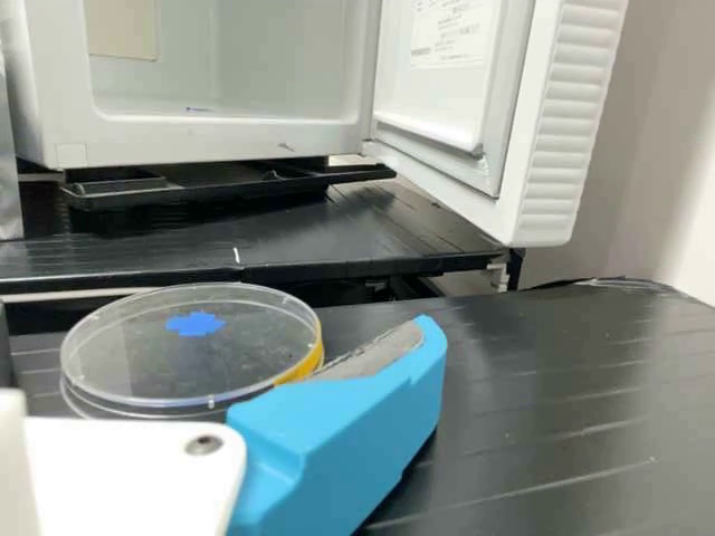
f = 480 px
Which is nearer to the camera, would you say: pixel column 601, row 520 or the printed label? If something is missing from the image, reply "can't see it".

Pixel column 601, row 520

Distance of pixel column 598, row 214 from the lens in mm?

348 mm

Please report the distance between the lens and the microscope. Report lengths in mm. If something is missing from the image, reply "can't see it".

can't see it

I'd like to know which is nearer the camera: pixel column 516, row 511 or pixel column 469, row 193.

Pixel column 516, row 511

